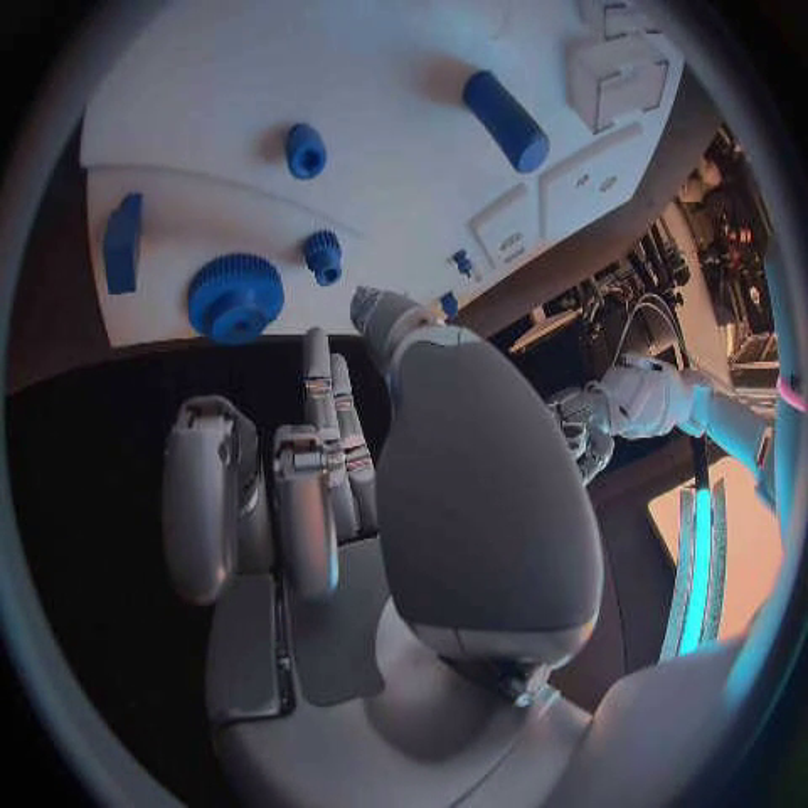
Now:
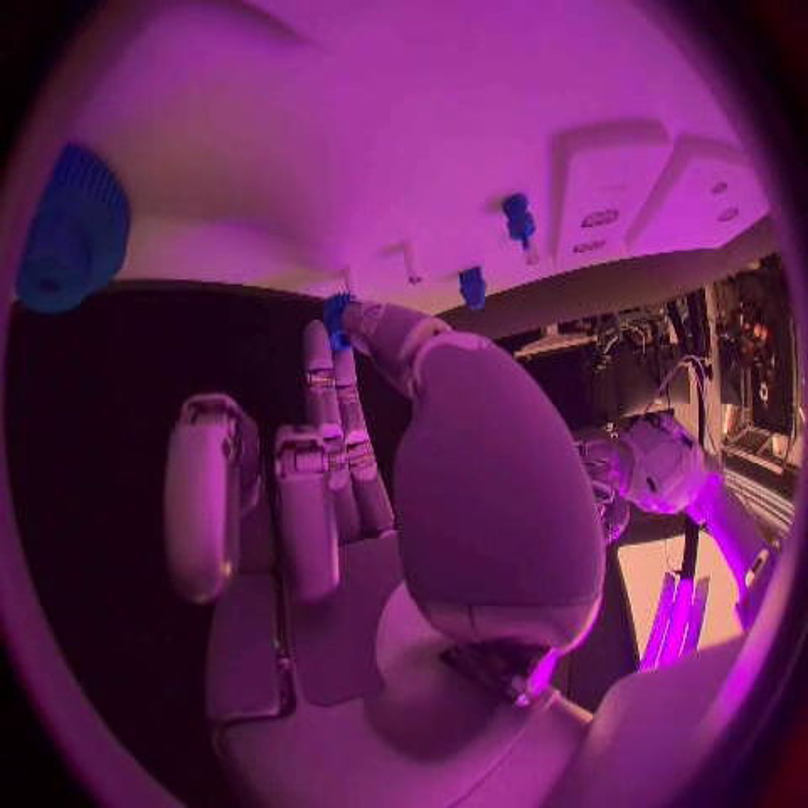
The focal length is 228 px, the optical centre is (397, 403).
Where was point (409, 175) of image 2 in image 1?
[404, 264]
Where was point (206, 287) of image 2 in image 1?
[290, 340]
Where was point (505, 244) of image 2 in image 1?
[460, 278]
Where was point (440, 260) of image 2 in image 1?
[426, 296]
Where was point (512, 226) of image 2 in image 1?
[461, 268]
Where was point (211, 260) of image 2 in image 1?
[300, 322]
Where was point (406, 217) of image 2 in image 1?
[404, 281]
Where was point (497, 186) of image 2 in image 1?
[447, 251]
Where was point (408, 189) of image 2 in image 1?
[404, 269]
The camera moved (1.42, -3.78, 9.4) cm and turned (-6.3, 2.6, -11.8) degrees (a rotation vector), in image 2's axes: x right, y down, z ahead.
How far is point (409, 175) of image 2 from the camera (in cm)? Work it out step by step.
Same point in image 1: (404, 264)
Lens distortion: too large to triangulate
Depth: about 7.4 cm
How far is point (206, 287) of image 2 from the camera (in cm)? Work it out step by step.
Same point in image 1: (290, 340)
Lens distortion: too large to triangulate
Depth: about 10.0 cm
